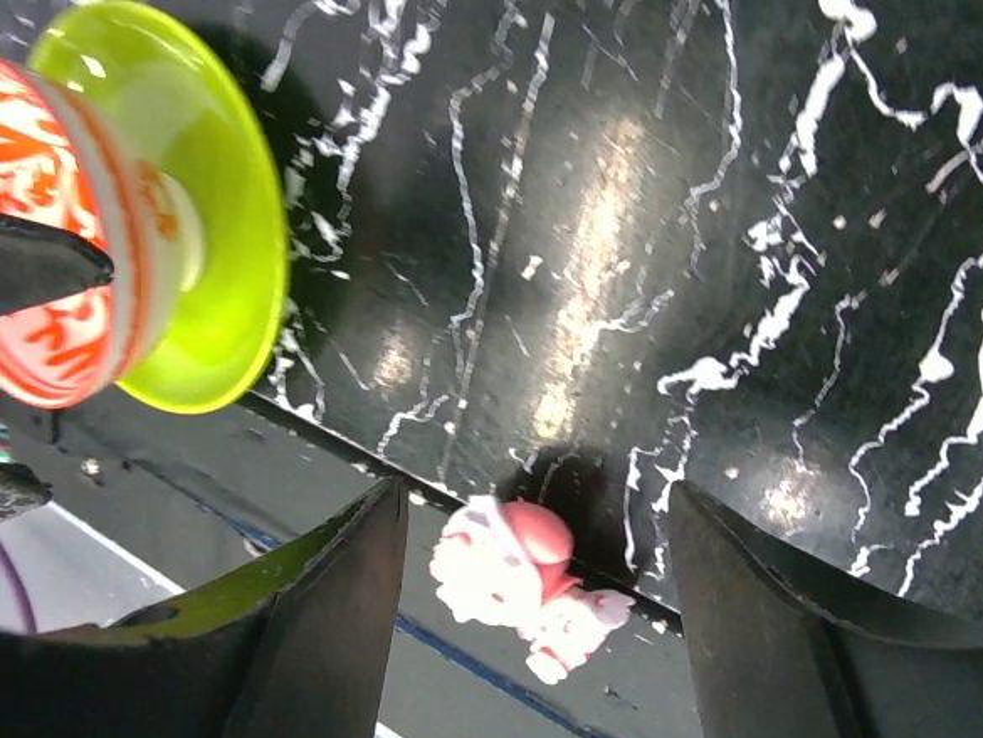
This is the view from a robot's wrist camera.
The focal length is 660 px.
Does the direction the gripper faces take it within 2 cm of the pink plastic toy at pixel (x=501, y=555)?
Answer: nope
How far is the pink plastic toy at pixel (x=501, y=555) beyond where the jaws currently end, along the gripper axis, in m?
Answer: approximately 0.010 m
